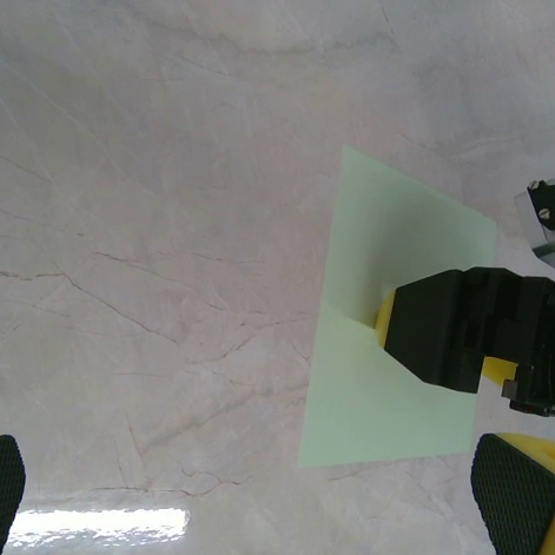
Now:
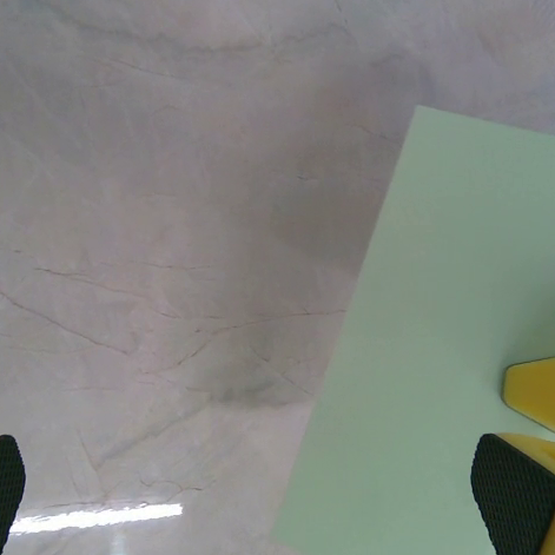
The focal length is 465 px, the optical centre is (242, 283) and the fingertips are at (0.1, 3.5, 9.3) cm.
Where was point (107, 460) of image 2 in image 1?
[152, 447]
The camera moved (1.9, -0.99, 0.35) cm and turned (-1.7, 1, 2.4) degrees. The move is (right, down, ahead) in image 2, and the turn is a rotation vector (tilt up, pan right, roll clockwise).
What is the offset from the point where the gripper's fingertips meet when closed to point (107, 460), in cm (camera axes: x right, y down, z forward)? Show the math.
Same point in image 1: (152, 447)
Lens distortion: small
With the camera's turn undone = (152, 447) rotated by (1.7, -1, -2.4) degrees = (151, 436)
Shift in x = 151 - 107 = 44 px
Pixels from centre = 151 - 242 = -91 px
Depth = (focal length * move right - pixels from centre * move ahead) / shift = (465 * 1.9 - (-91) * 0.35) / 44 = (883.5 - (-31.85)) / 44 = 915.35 / 44 = 20.8 cm
Right of the camera = (x - centre x) * depth / focal length = (107 - 242) * 20.8 / 465 = -6.0 cm
Down from the camera = (y - centre y) * depth / focal length = (460 - 283) * 20.8 / 465 = 7.9 cm
From the fingertips = (right, down, depth) - fingertips = (-6.0, 7.9, 20.8) - (0.1, 3.5, 9.3) = (-6.1, 4.4, 11.5) cm
Is that point where the fingertips would close? no
